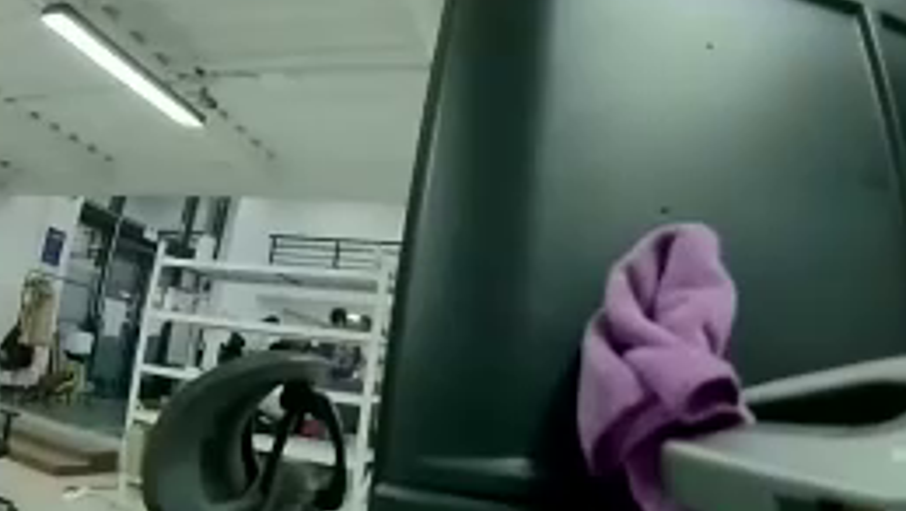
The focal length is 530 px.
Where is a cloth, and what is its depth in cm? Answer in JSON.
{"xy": [655, 348], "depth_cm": 17.6}
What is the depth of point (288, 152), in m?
3.800
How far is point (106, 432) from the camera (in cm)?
406.0
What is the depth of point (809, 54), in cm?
29.9
